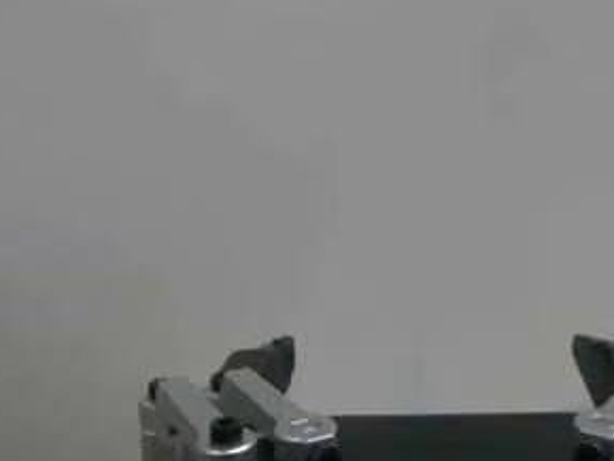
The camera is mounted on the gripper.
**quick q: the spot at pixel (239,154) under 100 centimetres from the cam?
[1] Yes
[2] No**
[1] Yes

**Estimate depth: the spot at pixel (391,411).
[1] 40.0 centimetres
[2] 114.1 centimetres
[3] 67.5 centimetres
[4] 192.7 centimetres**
[3] 67.5 centimetres

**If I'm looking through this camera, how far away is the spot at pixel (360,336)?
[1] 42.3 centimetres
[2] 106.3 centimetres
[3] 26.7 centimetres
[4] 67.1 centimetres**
[4] 67.1 centimetres

